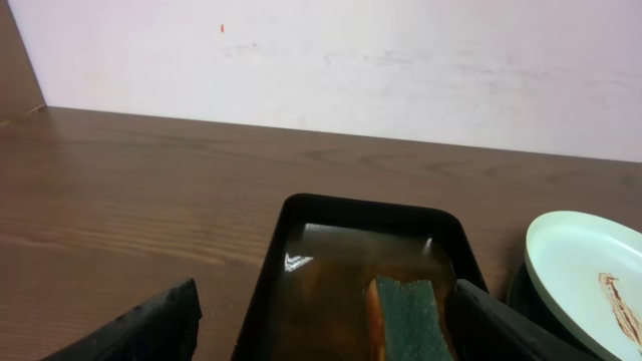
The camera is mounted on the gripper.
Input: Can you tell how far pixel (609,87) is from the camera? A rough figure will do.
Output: Somewhere near 55cm.
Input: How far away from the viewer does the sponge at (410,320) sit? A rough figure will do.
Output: Looks like 24cm.
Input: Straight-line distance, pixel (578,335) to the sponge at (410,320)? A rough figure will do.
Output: I get 13cm.
